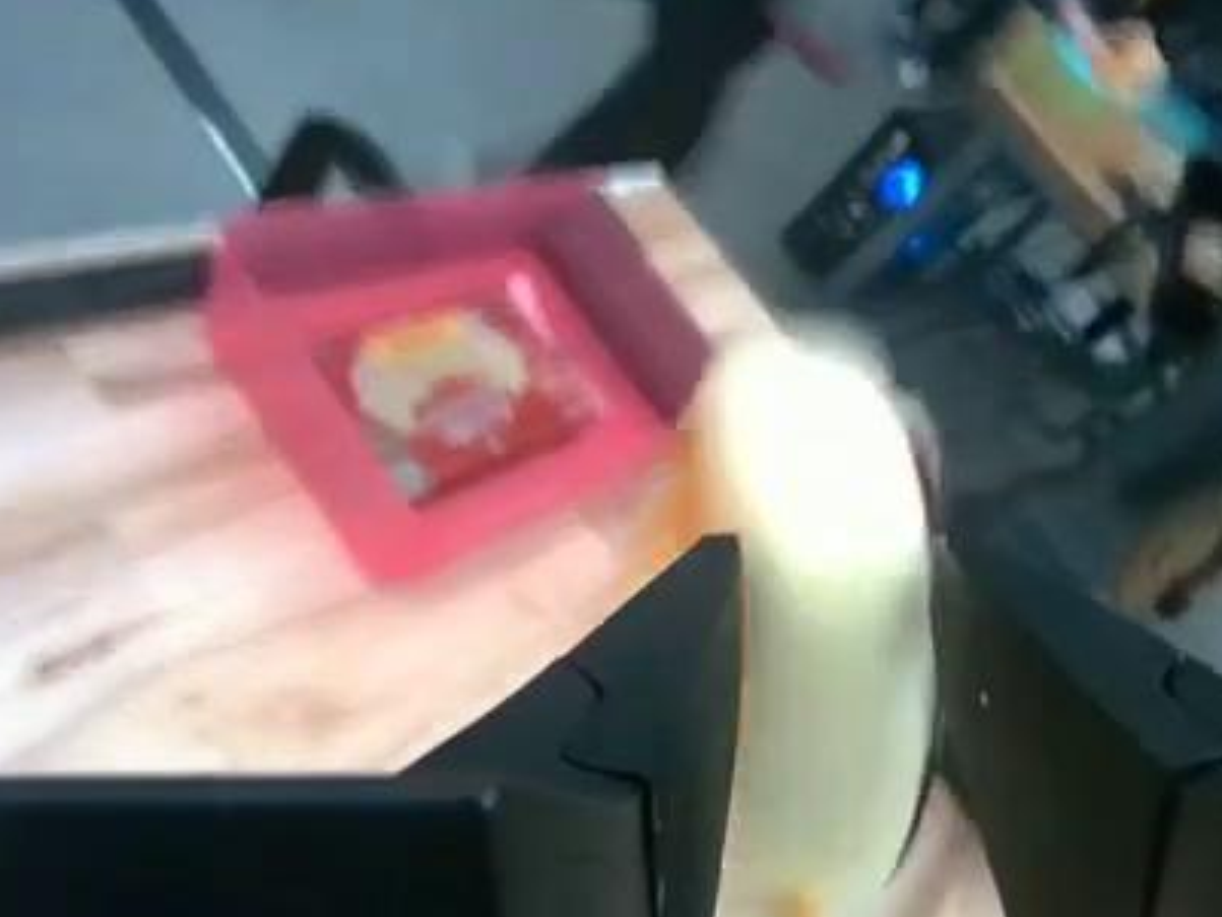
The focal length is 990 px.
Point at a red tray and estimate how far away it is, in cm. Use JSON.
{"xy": [339, 266], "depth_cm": 53.6}
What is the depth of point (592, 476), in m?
0.56
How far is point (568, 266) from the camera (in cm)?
66.2
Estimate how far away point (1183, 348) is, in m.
0.25
